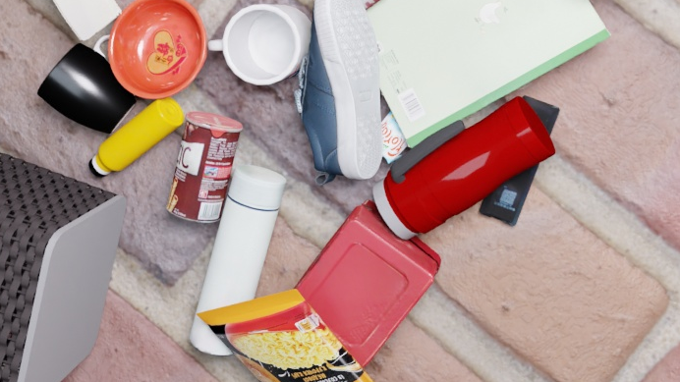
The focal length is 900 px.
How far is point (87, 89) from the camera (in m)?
1.081
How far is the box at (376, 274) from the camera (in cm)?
106.9
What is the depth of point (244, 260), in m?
1.073
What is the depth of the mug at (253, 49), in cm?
106.4
